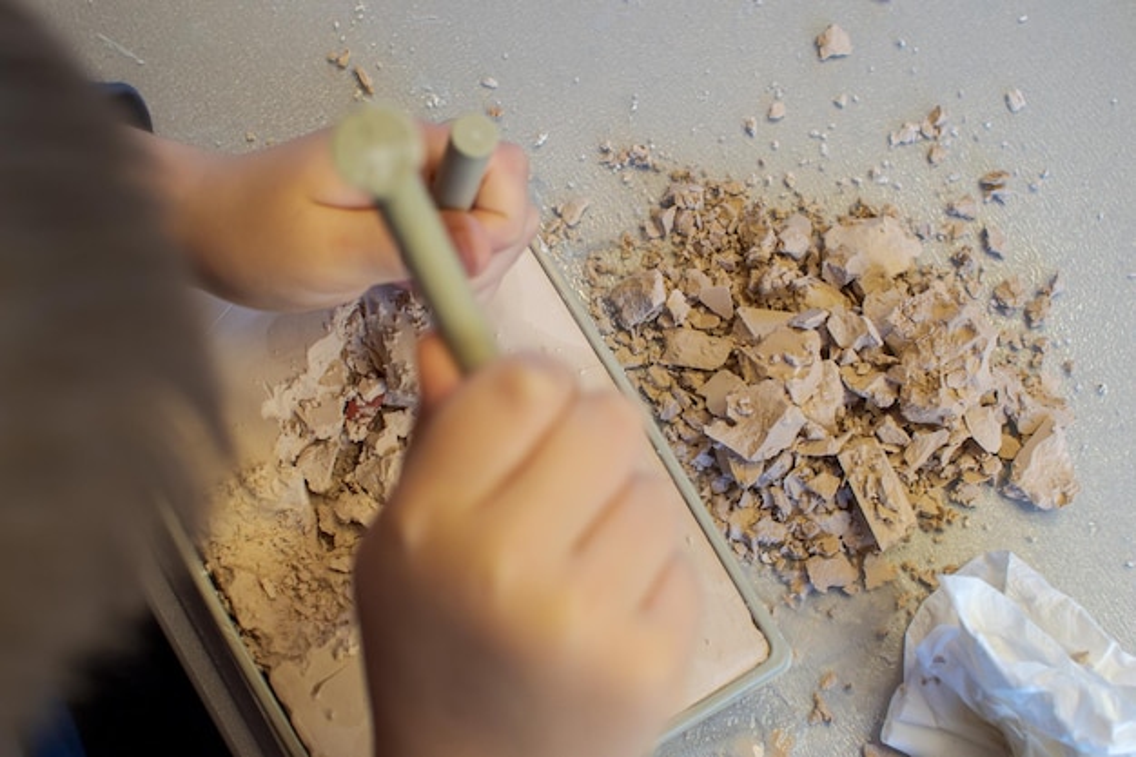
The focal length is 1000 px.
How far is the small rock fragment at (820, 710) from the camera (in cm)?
58.9
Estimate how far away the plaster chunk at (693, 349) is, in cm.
59.6
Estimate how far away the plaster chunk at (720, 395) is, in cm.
58.4
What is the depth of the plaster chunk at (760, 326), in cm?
59.3
